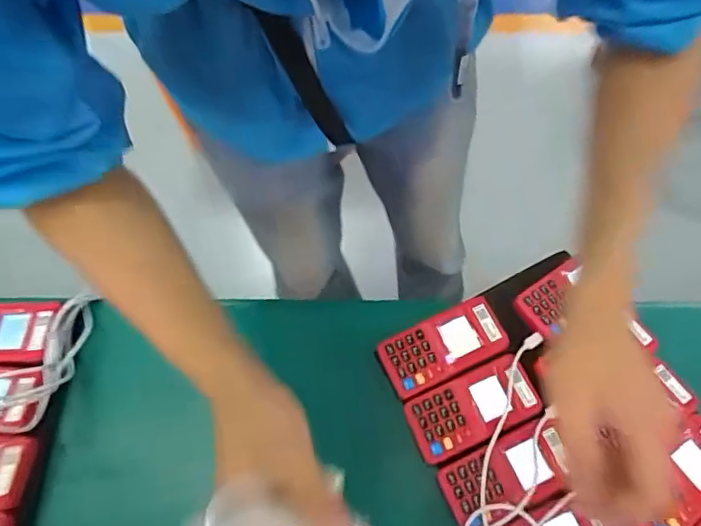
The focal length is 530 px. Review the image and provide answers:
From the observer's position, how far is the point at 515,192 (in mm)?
1254

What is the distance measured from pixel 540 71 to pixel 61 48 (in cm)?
110.8

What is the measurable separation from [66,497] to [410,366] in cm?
37.4

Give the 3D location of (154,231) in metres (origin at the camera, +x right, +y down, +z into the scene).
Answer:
(-0.148, -0.024, 0.418)

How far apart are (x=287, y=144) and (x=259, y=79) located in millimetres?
89

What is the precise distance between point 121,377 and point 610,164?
0.61 meters

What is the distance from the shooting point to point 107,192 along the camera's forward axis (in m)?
0.42

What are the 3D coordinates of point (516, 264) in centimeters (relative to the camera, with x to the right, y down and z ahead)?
(40.3, 0.3, 125.3)

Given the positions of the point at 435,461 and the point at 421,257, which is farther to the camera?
the point at 421,257

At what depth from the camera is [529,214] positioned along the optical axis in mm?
1245

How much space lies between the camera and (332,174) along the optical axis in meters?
0.70

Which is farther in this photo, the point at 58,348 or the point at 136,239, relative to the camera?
the point at 58,348

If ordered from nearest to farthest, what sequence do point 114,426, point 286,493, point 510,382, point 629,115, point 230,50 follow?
point 286,493 → point 629,115 → point 230,50 → point 510,382 → point 114,426

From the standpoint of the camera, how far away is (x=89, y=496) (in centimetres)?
59.4

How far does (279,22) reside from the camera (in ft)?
1.41

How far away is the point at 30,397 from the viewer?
50.6 cm

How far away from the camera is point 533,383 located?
1.631 feet

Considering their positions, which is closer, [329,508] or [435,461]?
[329,508]

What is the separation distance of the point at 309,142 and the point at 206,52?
0.15 metres

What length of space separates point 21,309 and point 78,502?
20.8 cm

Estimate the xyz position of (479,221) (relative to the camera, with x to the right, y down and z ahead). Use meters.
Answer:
(0.321, -0.103, 1.287)

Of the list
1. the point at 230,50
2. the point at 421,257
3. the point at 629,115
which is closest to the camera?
the point at 629,115

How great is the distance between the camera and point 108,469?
0.63 metres
